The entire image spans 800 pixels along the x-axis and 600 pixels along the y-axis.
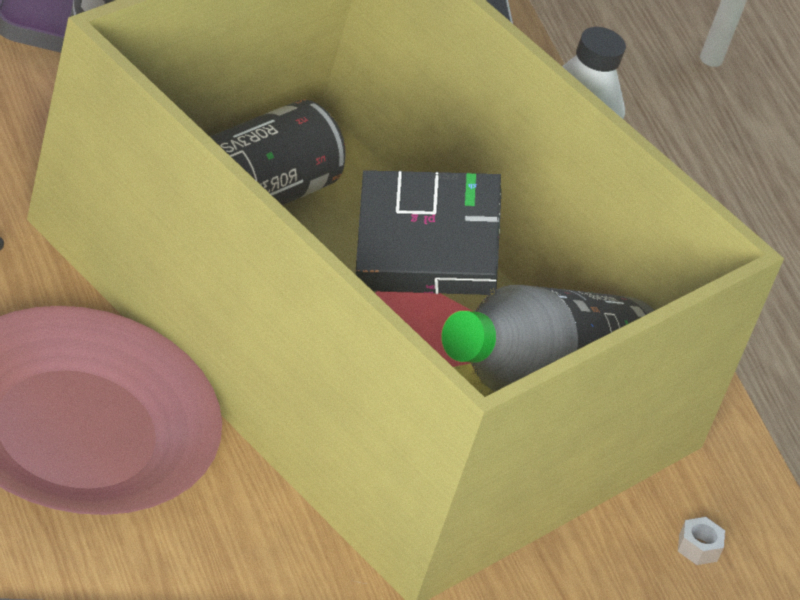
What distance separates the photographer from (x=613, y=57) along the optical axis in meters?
2.004

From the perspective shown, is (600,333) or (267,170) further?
(267,170)

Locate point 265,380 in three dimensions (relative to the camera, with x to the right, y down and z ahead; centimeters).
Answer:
(-8.1, 4.9, 188.3)

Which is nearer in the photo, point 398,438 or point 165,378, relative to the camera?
point 398,438

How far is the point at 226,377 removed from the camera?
1.912 metres

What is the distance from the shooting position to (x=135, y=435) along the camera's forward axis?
74.62 inches

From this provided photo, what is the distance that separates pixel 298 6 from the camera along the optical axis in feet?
6.753

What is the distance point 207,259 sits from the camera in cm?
188.4

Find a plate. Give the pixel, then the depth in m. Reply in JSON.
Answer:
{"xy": [100, 412], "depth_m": 1.902}

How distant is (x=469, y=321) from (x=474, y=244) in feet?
0.184

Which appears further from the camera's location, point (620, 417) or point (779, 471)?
point (779, 471)

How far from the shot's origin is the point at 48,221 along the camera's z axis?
6.556 ft

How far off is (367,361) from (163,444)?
16.3 centimetres

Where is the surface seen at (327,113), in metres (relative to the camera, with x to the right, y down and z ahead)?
(-0.048, -0.124, 2.065)

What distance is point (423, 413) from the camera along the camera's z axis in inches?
70.07

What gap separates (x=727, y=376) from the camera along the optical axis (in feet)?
6.429

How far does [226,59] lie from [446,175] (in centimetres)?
22.9

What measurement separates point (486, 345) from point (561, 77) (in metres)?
0.233
